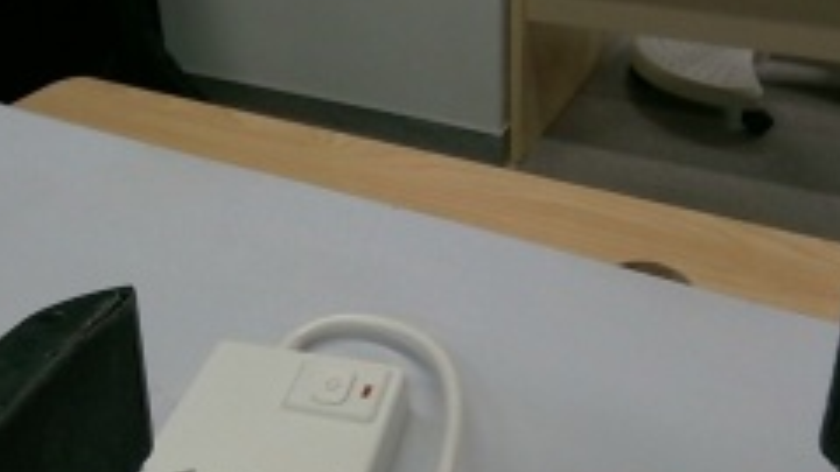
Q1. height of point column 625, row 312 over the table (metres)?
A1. 0.000 meters

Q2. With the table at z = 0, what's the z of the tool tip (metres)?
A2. 0.172 meters

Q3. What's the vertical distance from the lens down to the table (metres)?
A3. 0.245 meters

